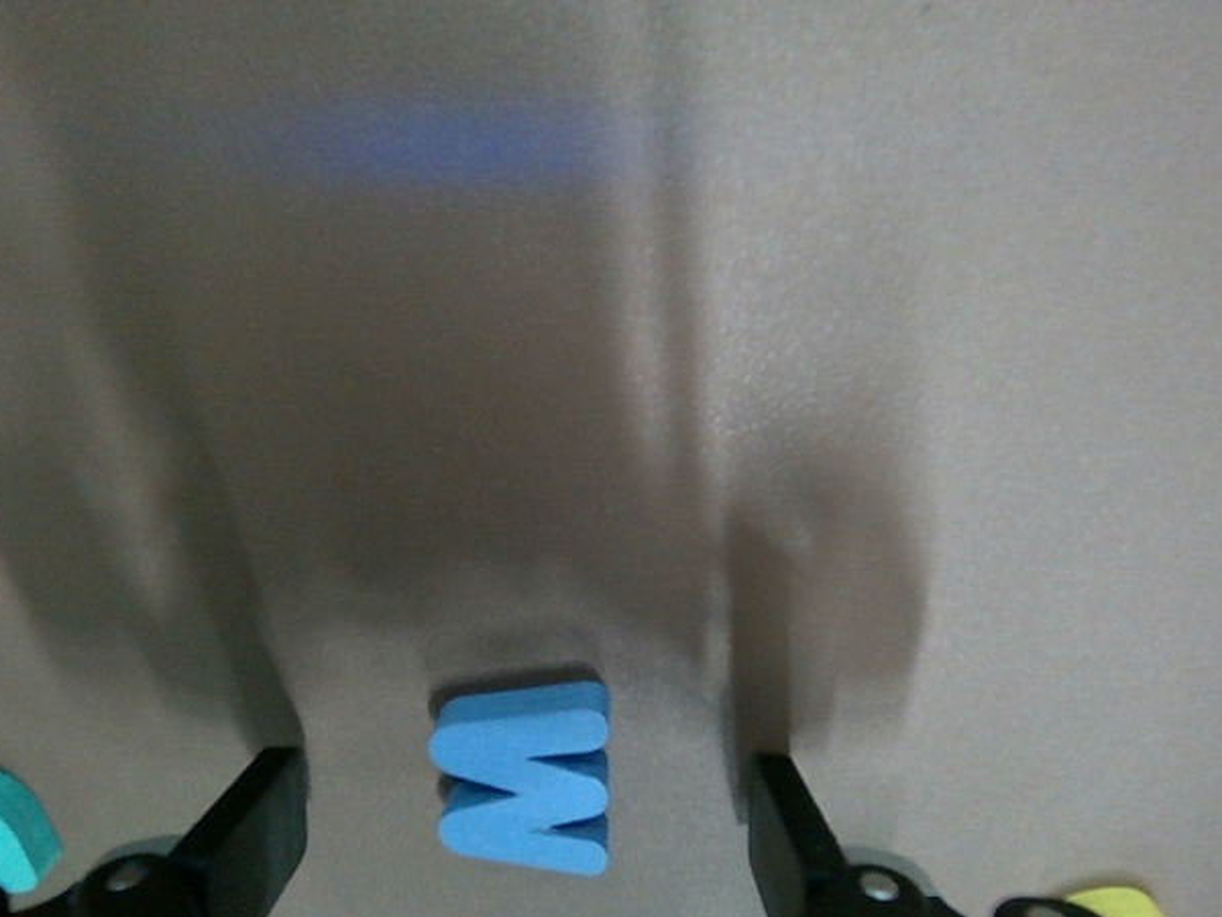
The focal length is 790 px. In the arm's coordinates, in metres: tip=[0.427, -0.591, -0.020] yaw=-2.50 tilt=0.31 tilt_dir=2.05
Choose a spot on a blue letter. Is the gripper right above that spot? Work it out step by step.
Blue letter: at (520, 777)
Where the gripper would land: (529, 796)
Offset right in the image ~ 0.001 m
Offset up in the image ~ 0.022 m
Image right, in the arm's axes = (cos(yaw), sin(yaw)) = (cos(-2.50), sin(-2.50)) = (-0.801, -0.598)
Image up, in the arm's axes = (-sin(yaw), cos(yaw)) = (0.598, -0.801)
Move = offset right * image right + offset up * image up = 0.001 * (-0.801, -0.598) + 0.022 * (0.598, -0.801) = (0.012, -0.018) m
Goal = tip + move = (0.427, -0.591) + (0.012, -0.018) = (0.439, -0.609) m
Length of the move = sqrt(0.012**2 + (-0.018)**2) = 0.022 m
Lined up (within 0.02 m)? 0.022 >= 0.02, so no
